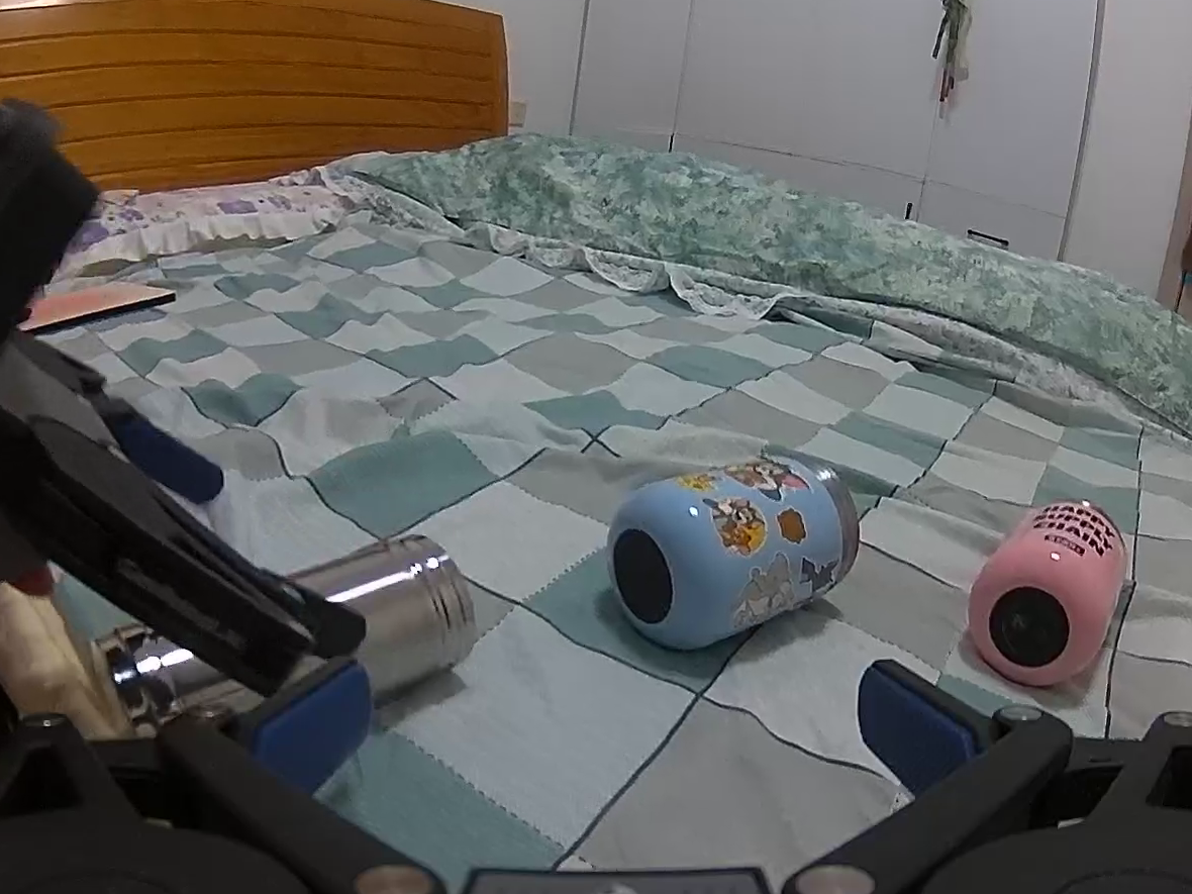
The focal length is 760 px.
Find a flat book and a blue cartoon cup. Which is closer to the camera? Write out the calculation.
Flat book: at (102, 305), depth ≈ 78.0 cm
Blue cartoon cup: at (733, 553), depth ≈ 33.5 cm
Compare the depths: 33.5 < 78.0
Closer to the camera: blue cartoon cup
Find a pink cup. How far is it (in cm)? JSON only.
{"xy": [1047, 603], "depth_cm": 34.1}
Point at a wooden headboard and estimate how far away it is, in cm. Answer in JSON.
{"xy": [203, 73], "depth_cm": 132.9}
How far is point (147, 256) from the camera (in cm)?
101.1
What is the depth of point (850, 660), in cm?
36.6
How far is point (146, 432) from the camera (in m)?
0.25
